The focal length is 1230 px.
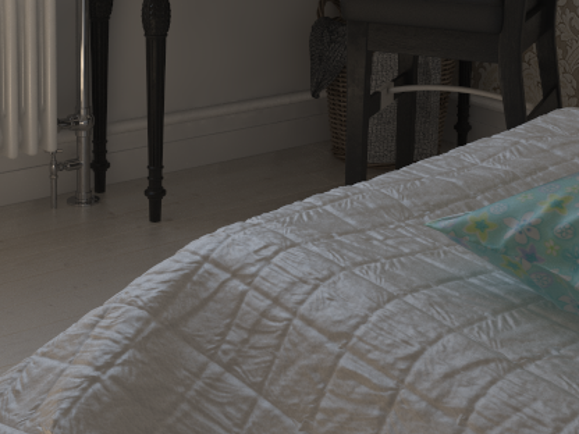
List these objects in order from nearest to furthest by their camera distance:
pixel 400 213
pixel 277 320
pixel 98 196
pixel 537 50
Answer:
1. pixel 277 320
2. pixel 400 213
3. pixel 537 50
4. pixel 98 196

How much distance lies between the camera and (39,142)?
2.87 meters

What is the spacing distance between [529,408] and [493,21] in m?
1.52

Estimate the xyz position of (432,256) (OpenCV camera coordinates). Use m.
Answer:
(0.15, 0.04, 1.31)

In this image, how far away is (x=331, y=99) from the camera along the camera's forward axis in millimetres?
3338

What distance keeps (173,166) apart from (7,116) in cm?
60

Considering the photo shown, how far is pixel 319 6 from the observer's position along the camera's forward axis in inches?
132

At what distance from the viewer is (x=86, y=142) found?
2954 mm

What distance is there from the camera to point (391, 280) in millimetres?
1240

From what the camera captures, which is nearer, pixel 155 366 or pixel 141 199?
pixel 155 366

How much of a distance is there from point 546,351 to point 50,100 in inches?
74.6

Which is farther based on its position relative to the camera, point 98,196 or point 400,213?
point 98,196

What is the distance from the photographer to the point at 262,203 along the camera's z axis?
3022 millimetres

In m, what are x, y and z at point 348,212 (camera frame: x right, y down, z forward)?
(0.07, -0.01, 1.42)

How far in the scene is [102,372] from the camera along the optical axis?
1.31m

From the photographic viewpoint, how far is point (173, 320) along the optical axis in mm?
1343

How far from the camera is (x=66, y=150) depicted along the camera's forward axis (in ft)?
9.98

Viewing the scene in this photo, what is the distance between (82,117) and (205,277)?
1643 mm

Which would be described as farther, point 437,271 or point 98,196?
point 98,196

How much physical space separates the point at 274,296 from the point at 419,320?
175 mm

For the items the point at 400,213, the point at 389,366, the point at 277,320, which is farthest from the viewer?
the point at 400,213

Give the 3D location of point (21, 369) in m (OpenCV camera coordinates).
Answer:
(-0.30, 0.16, 1.43)

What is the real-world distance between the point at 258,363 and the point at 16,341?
3.69 feet
